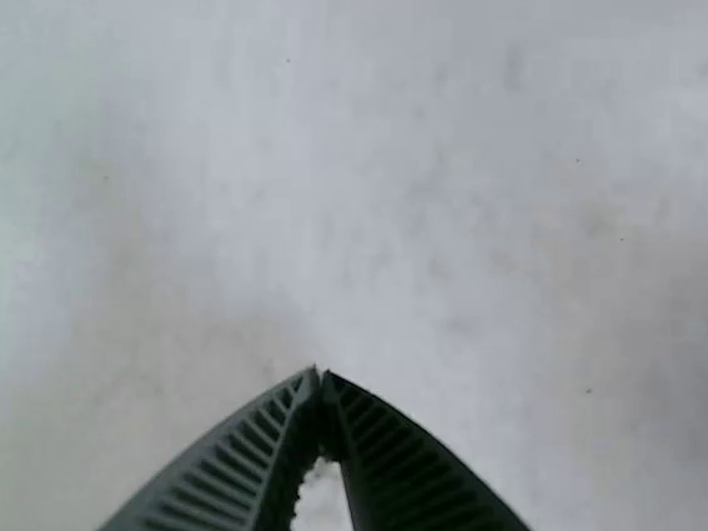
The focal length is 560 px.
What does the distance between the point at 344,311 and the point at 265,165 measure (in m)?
0.053

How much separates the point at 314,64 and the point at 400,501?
139 millimetres

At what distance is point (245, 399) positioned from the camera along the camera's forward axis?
0.165 meters

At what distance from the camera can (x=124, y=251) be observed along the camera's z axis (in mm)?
180

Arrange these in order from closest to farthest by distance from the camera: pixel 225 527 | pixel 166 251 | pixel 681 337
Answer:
1. pixel 225 527
2. pixel 681 337
3. pixel 166 251

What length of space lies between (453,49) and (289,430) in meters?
0.126

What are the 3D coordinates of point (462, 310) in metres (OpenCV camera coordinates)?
(0.031, 0.013, 0.159)

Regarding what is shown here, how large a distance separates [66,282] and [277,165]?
0.078 meters

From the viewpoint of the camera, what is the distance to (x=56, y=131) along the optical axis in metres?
0.193

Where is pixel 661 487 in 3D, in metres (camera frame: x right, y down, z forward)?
(0.078, 0.056, 0.142)

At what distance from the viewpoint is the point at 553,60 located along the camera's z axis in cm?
16.7

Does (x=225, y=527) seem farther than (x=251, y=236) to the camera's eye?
No

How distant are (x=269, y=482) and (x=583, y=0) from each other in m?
0.160

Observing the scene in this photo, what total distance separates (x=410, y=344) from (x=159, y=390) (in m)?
0.077

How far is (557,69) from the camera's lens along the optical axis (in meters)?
0.167

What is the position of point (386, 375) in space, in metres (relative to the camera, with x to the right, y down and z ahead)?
(0.009, 0.031, 0.159)

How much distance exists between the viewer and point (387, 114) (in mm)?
174

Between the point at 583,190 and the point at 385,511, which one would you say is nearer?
the point at 385,511

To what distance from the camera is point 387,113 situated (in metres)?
0.174

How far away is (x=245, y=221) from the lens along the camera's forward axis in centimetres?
17.5

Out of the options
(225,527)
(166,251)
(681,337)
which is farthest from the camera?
(166,251)

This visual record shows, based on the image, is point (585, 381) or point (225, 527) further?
point (585, 381)

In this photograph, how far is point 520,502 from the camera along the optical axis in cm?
14.7
